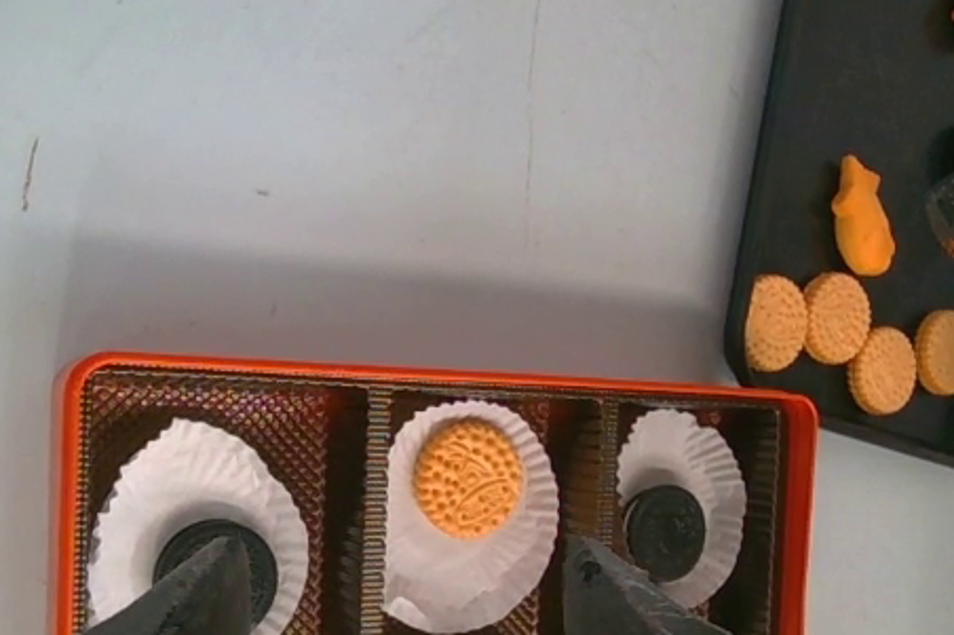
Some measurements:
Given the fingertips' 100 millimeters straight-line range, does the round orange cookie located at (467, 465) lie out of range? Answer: yes
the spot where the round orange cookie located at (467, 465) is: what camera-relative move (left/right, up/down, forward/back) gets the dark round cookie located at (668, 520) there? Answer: left by 98 millimeters / up by 27 millimeters / back by 49 millimeters
